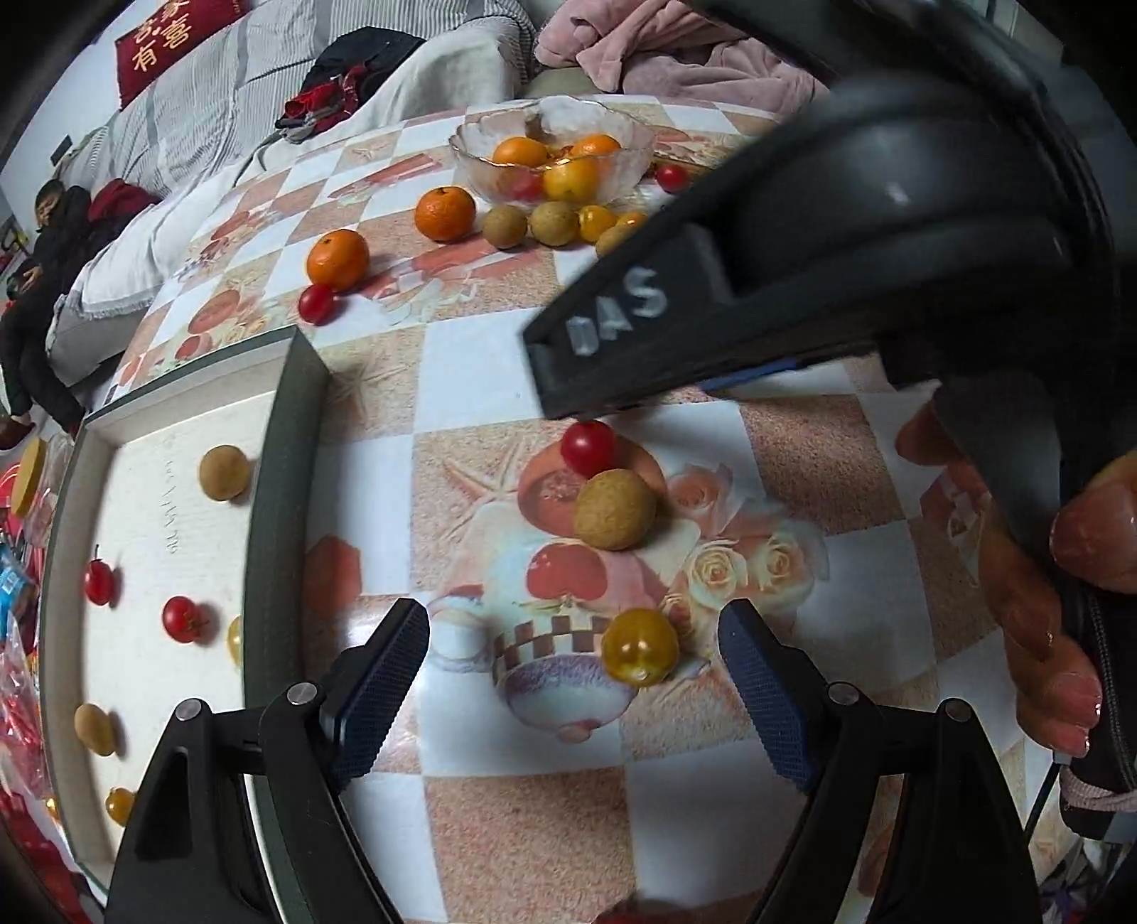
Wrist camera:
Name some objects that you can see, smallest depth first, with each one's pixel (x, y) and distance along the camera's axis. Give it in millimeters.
1. yellow cherry tomato: [234, 639], 111 mm
2. yellow cherry tomato: [640, 647], 115 mm
3. red cherry tomato: [588, 448], 144 mm
4. red cherry tomato: [316, 305], 190 mm
5. red cherry tomato: [527, 187], 196 mm
6. orange tangerine: [597, 143], 218 mm
7. orange tangerine: [528, 151], 223 mm
8. clear glass bowl: [556, 121], 244 mm

